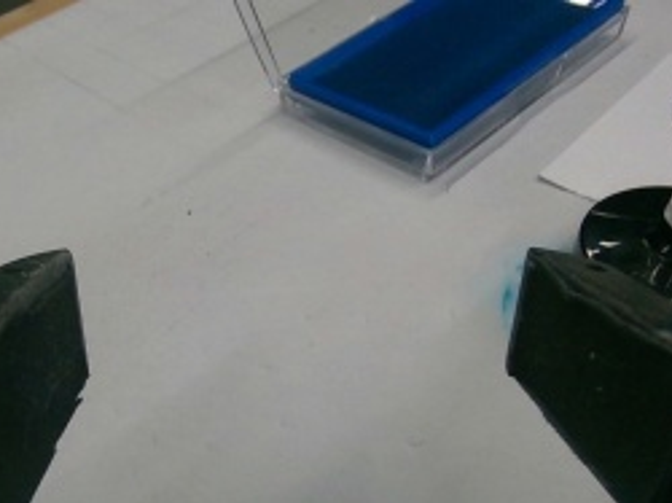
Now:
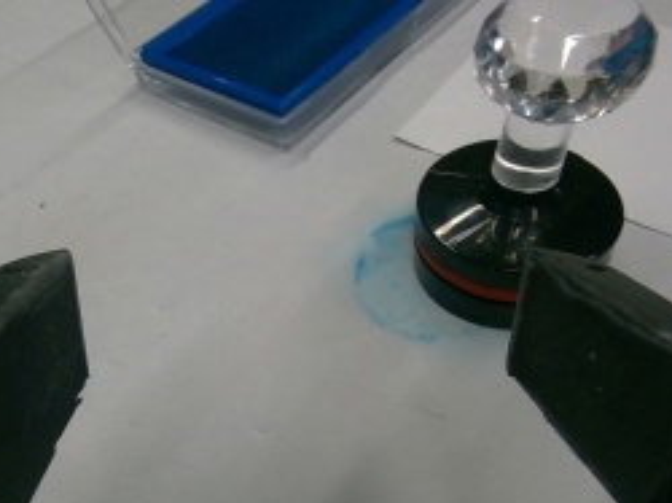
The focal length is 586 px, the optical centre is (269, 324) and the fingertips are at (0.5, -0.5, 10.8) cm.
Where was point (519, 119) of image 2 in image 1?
out of view
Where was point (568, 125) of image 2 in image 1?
out of view
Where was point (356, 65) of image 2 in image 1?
[500, 106]
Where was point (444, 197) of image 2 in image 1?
[607, 236]
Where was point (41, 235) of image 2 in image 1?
[188, 241]
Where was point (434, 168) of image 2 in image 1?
[594, 208]
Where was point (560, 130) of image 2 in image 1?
out of view
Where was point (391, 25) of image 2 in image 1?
[537, 69]
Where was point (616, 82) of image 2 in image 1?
out of view
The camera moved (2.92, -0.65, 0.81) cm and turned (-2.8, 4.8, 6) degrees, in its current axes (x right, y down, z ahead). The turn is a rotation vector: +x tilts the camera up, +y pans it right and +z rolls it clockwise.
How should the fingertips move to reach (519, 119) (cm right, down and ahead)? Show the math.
Same point in image 1: out of view, so can't triangulate
Depth ≈ 13.1 cm
Right of the camera = (x - centre x) * depth / focal length = (519 - 269) * 13.1 / 586 = 5.6 cm
Down from the camera = (y - centre y) * depth / focal length = (119 - 324) * 13.1 / 586 = -4.6 cm
From the fingertips = (right, down, depth) - fingertips = (5.6, -4.6, 13.1) - (0.5, -0.5, 10.8) = (5.1, -4.1, 2.3) cm
Would closing now pinch that exact spot? no
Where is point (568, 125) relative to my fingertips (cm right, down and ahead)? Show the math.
Same point in image 1: out of view, so can't triangulate
Depth ≈ 12.9 cm
Right of the camera = (x - centre x) * depth / focal length = (568 - 269) * 12.9 / 586 = 6.6 cm
Down from the camera = (y - centre y) * depth / focal length = (125 - 324) * 12.9 / 586 = -4.4 cm
From the fingertips = (right, down, depth) - fingertips = (6.6, -4.4, 12.9) - (0.5, -0.5, 10.8) = (6.1, -3.9, 2.1) cm
Would closing now pinch that exact spot? no
